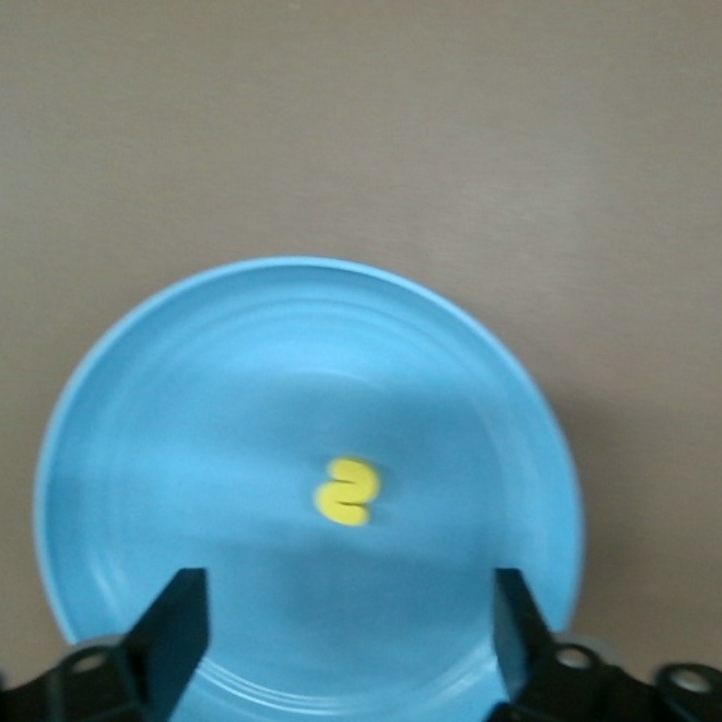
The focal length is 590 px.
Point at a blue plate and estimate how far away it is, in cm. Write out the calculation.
Pixel: (202, 408)
Endpoints: (35, 489), (578, 489)
Apparent size = 578 - 35 = 543 px
Real size ~ 19.3 cm
Distance = focal length * real size / apparent size = 590 * 19.3 / 543 = 21.0 cm
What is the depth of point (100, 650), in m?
0.111
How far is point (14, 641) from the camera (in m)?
0.246
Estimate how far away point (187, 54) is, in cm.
21.8
